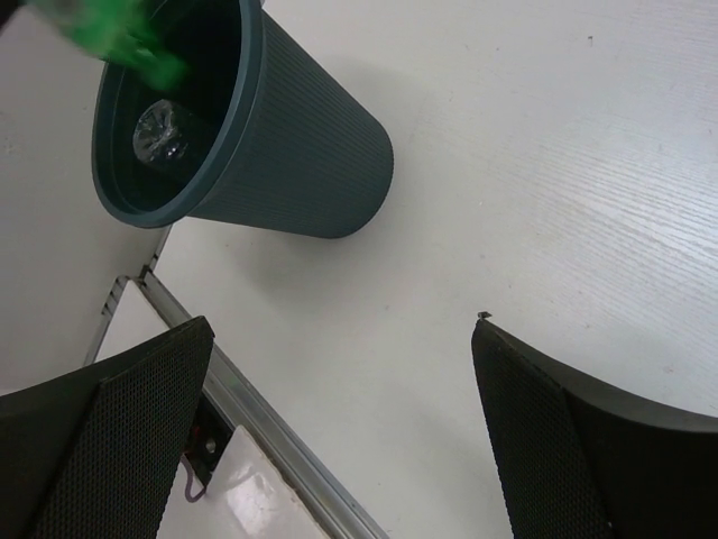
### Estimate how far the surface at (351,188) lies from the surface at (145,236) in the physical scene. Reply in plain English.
Taking depth into account, the surface at (145,236) and the surface at (351,188) are 55.7 centimeters apart.

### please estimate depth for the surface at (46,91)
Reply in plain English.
The camera's distance to the surface at (46,91) comes out to 61.0 centimeters.

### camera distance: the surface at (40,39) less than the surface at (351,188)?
No

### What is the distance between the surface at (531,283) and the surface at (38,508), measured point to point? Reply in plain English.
The real-world distance between the surface at (531,283) and the surface at (38,508) is approximately 40.2 centimeters.

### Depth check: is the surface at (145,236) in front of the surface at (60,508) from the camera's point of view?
No

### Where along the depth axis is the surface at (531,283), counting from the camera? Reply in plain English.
The surface at (531,283) sits 41.1 centimeters from the camera.

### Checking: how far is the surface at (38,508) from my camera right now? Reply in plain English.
The surface at (38,508) has a depth from the camera of 7.2 centimeters.

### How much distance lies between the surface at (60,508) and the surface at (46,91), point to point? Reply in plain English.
The distance from the surface at (60,508) to the surface at (46,91) is 72.4 centimeters.

